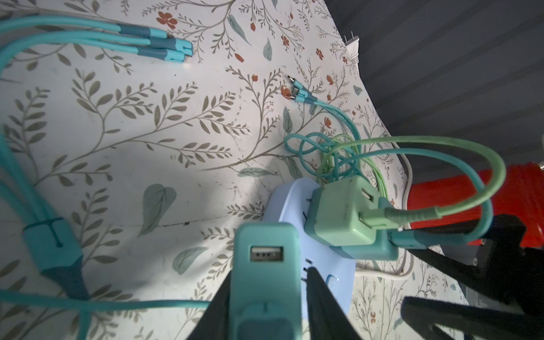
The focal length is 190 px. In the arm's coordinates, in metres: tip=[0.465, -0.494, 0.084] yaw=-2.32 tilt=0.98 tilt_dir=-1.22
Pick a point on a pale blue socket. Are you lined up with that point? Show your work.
Pale blue socket: pixel (288, 200)
Spot straight below the gripper: (224, 269)
Gap right in the picture ≈ 0.038 m
Gap up in the picture ≈ 0.047 m
Picture right, in the arm's axes = (cos(yaw), sin(yaw)) = (cos(-2.32), sin(-2.32)) = (-0.681, -0.732)
Picture up, in the arm's axes = (-sin(yaw), cos(yaw)) = (0.732, -0.681)
Move = gap right * picture right + gap up * picture up = 0.038 * (-0.681, -0.732) + 0.047 * (0.732, -0.681) = (0.009, -0.060) m
Target = tip + move = (0.465, -0.494) + (0.009, -0.060) = (0.474, -0.554) m
Length of the move = sqrt(0.009^2 + (-0.060)^2) = 0.061 m
Lined up (within 0.02 m)? 0.061 >= 0.02, so no
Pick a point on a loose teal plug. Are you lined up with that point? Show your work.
Loose teal plug: pixel (265, 238)
Spot straight below the gripper: (224, 269)
Gap right in the picture ≈ -0.016 m (measured in the arm's xy plane; from this camera angle, the point appears right of the landing spot)
Gap up in the picture ≈ 0.018 m
Picture right, in the arm's axes = (cos(yaw), sin(yaw)) = (cos(-2.32), sin(-2.32)) = (-0.681, -0.732)
Picture up, in the arm's axes = (-sin(yaw), cos(yaw)) = (0.732, -0.681)
Move = gap right * picture right + gap up * picture up = -0.016 * (-0.681, -0.732) + 0.018 * (0.732, -0.681) = (0.024, -0.001) m
Target = tip + move = (0.465, -0.494) + (0.024, -0.001) = (0.489, -0.495) m
Length of the move = sqrt(0.024^2 + (-0.001)^2) = 0.024 m
Lined up (within 0.02 m)? 0.024 >= 0.02, so no
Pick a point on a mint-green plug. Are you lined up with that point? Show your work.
Mint-green plug: pixel (339, 214)
Spot straight below the gripper: (224, 269)
Gap right in the picture ≈ 0.051 m
Gap up in the picture ≈ 0.034 m
Picture right, in the arm's axes = (cos(yaw), sin(yaw)) = (cos(-2.32), sin(-2.32)) = (-0.681, -0.732)
Picture up, in the arm's axes = (-sin(yaw), cos(yaw)) = (0.732, -0.681)
Move = gap right * picture right + gap up * picture up = 0.051 * (-0.681, -0.732) + 0.034 * (0.732, -0.681) = (-0.010, -0.060) m
Target = tip + move = (0.465, -0.494) + (-0.010, -0.060) = (0.455, -0.554) m
Length of the move = sqrt((-0.010)^2 + (-0.060)^2) = 0.061 m
Lined up (within 0.02 m)? 0.061 >= 0.02, so no
